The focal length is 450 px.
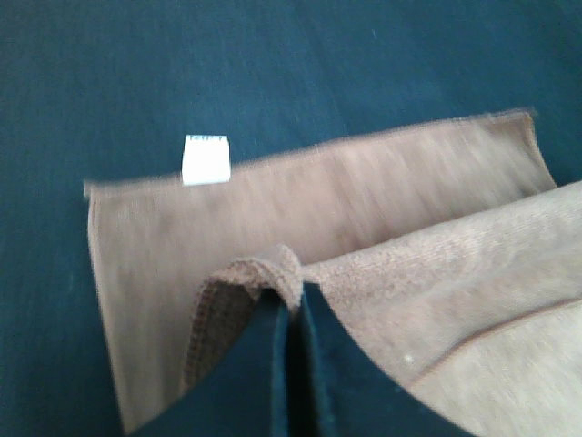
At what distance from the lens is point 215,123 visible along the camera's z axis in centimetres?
28.6

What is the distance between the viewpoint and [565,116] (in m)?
0.386

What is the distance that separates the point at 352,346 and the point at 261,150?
0.210 meters

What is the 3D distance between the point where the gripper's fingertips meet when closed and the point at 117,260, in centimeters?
14.1

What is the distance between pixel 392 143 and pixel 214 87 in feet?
0.418

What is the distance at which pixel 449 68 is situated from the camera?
1.221ft

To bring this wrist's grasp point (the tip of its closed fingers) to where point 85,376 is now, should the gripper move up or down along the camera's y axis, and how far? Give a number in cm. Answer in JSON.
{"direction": "down", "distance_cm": 4.8}

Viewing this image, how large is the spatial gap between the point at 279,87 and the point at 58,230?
0.168m

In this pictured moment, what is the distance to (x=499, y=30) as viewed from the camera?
0.416 m

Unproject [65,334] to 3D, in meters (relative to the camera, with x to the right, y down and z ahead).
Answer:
(-0.104, 0.063, 0.210)

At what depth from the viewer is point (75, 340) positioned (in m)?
0.210

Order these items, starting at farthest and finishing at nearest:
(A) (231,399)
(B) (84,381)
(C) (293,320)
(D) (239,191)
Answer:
(D) (239,191), (B) (84,381), (C) (293,320), (A) (231,399)

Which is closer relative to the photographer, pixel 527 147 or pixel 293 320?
pixel 293 320

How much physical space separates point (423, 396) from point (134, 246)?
0.167 meters

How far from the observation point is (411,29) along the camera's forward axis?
381 mm

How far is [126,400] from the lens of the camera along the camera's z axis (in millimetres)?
205

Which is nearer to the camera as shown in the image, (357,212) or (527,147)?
(357,212)

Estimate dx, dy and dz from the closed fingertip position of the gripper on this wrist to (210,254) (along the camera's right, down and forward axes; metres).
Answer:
(-0.043, -0.001, 0.124)

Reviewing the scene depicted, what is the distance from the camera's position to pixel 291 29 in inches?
13.48

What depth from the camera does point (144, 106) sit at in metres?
0.277

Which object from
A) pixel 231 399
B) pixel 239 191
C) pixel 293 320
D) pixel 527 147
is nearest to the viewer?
pixel 231 399

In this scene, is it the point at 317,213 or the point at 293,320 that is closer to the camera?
the point at 293,320

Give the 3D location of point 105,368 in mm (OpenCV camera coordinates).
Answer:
(-84, 78, 208)

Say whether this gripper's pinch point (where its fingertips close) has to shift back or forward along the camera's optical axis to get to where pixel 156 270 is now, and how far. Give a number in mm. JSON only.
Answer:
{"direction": "forward", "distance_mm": 113}

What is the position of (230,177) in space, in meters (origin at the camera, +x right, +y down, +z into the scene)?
(-0.035, -0.012, 0.270)

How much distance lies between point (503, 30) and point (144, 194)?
0.358 metres
